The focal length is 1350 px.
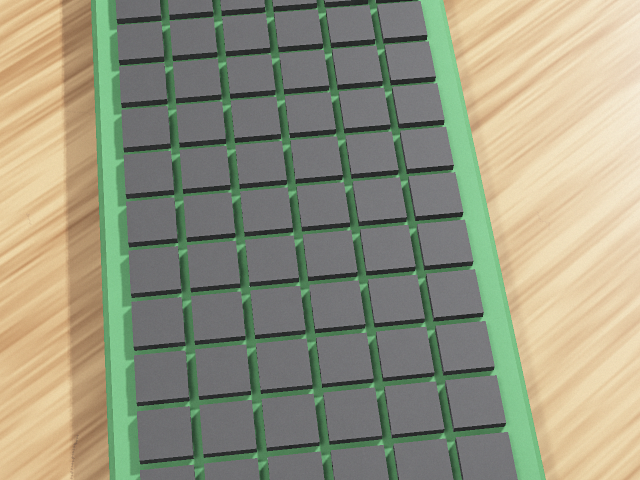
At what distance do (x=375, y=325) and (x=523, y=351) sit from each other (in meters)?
0.051

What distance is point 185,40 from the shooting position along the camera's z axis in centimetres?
48.4

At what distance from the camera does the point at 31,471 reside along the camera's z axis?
0.417 meters

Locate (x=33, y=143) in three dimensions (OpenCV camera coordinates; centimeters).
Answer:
(-10.2, -3.4, 48.0)

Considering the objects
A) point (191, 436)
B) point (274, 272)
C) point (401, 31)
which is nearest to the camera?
point (191, 436)

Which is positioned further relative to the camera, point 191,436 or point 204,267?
point 204,267

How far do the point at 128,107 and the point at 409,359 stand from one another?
0.448ft

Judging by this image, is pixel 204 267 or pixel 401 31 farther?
pixel 401 31

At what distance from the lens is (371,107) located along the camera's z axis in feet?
1.541

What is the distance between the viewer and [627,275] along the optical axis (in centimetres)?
45.6

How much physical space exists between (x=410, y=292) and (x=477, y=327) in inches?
0.95

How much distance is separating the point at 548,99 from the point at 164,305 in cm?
16.5

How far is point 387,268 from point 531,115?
0.309 feet

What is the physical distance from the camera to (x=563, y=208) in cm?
47.0

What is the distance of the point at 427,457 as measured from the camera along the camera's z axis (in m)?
0.403

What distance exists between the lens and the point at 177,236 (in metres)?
0.445

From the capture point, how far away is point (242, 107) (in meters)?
0.469

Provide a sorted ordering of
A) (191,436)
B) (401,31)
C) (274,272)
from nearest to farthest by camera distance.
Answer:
(191,436), (274,272), (401,31)

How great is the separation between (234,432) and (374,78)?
0.466 ft

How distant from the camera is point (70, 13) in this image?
20.14 inches

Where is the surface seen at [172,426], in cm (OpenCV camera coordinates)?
(-4.5, 5.6, 40.7)

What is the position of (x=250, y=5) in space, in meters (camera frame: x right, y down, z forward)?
(-0.025, -0.086, 0.493)
